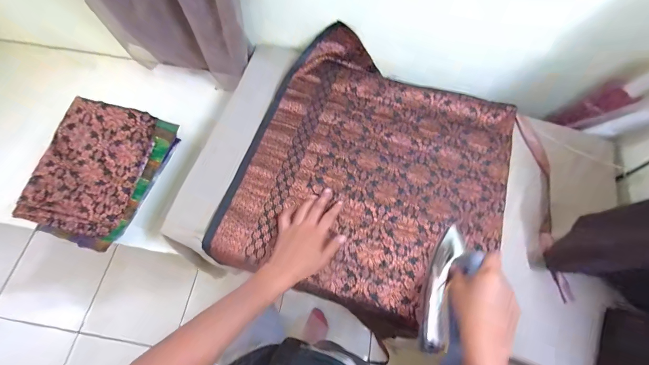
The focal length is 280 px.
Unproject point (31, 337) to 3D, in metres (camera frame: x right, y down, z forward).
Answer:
(-1.440, 0.763, 1.375)

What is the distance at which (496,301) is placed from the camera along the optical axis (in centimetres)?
35.0

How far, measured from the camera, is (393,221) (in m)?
0.515

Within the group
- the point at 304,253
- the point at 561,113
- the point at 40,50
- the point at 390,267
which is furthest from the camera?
the point at 40,50

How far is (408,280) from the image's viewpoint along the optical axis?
47.6cm

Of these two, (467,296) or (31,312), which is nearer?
(467,296)

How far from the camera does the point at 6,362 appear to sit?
4.344 feet

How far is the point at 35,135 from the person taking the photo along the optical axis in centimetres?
115.1

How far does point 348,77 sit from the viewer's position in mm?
625

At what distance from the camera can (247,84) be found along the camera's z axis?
62.2 cm

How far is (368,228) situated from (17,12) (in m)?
1.234

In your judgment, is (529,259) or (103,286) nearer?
(529,259)

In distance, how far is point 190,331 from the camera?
1.091 ft

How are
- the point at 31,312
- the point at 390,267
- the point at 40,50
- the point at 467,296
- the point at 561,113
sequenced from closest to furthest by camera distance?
the point at 467,296 → the point at 390,267 → the point at 561,113 → the point at 40,50 → the point at 31,312

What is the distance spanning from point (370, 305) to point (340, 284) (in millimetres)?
59

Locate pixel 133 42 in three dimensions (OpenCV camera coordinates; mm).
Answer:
(-459, -337, 673)

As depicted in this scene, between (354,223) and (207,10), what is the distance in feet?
1.684

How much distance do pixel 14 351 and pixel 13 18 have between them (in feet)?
4.901

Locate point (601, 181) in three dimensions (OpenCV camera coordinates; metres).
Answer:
(0.558, -0.003, 0.565)

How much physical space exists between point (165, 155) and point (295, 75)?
363 millimetres

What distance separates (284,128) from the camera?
0.583 metres

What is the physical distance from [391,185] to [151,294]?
198.3 cm

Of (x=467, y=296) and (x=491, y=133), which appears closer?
(x=467, y=296)
